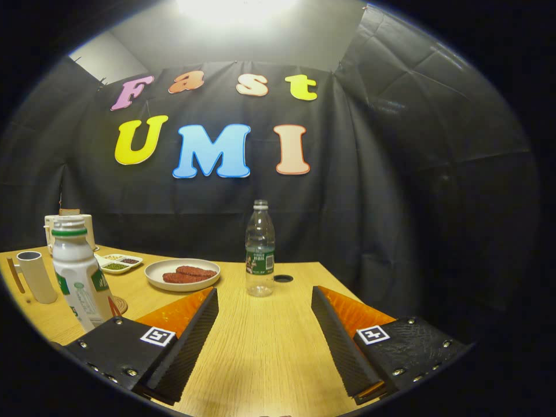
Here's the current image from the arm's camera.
Using depth, how far is the surface at (191,202) from the round woven coaster seen at (119,304)?

~60.6 centimetres

Depth reading at the round woven coaster seen at (119,304)?

~20.5 centimetres

What's the z-distance of the wooden table seen at (256,353) from the camera?

~16.8 centimetres

what depth is the small dark disc seen at (283,278) at

~47.0 centimetres

How far are the surface at (317,220) and the small dark disc seen at (283,278) from each other?

~42.8 centimetres

Which is the closer of the two, the surface at (354,241) or the small divided dish seen at (119,262)?

the small divided dish seen at (119,262)

